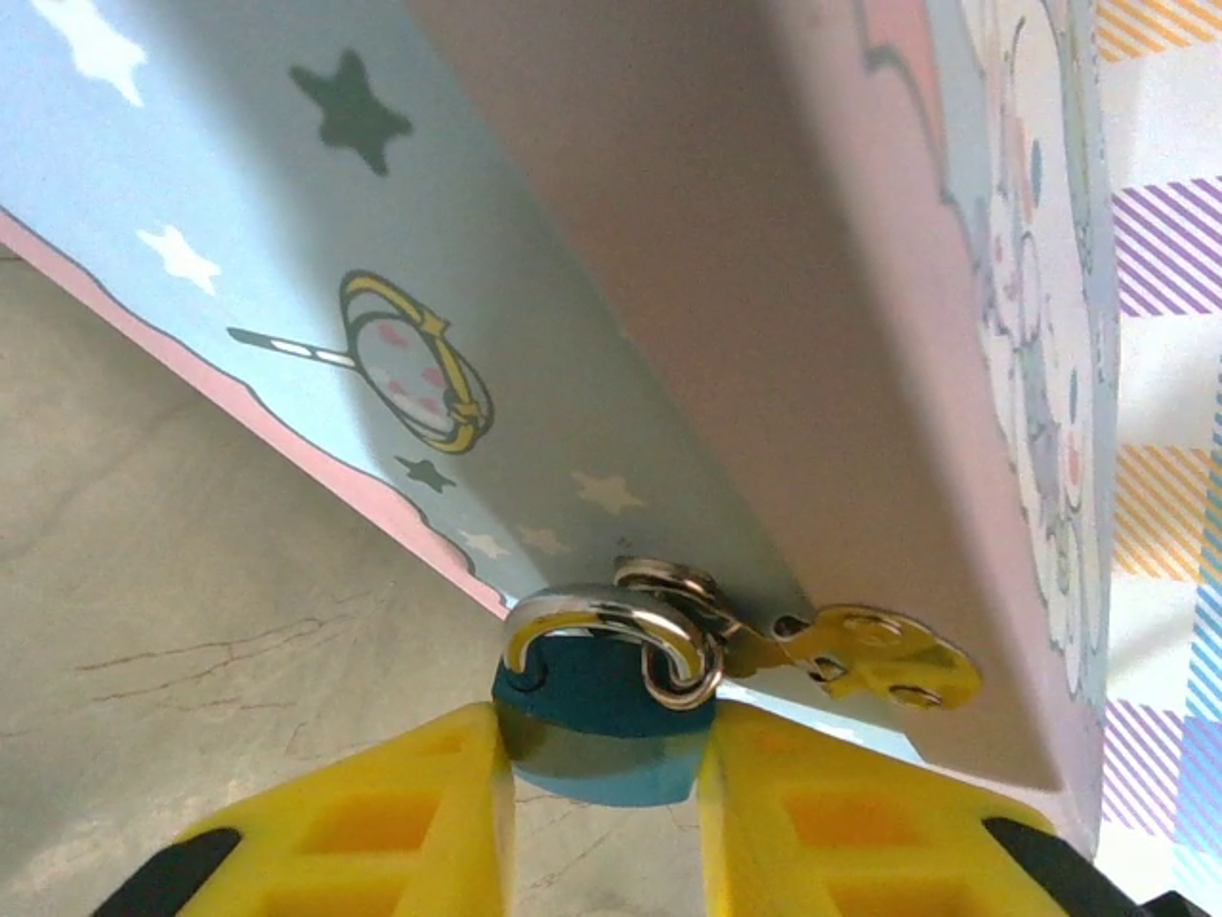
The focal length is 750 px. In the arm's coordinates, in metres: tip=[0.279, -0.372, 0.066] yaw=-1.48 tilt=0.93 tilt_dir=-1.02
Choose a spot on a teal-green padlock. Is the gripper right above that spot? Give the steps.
Teal-green padlock: at (608, 677)
Where the gripper would land: (606, 744)
Offset right in the image ≈ -0.007 m
Offset up in the image ≈ 0.013 m
Image right, in the arm's axes = (cos(yaw), sin(yaw)) = (cos(-1.48), sin(-1.48)) = (0.091, -0.996)
Image up, in the arm's axes = (-sin(yaw), cos(yaw)) = (0.996, 0.091)
Move = offset right * image right + offset up * image up = -0.007 * (0.091, -0.996) + 0.013 * (0.996, 0.091) = (0.012, 0.008) m
New position = tip + move = (0.279, -0.372) + (0.012, 0.008) = (0.291, -0.364) m
Distance to move = sqrt(0.012^2 + 0.008^2) = 0.014 m
Lined up (within 0.02 m)? 0.014 < 0.02, so yes
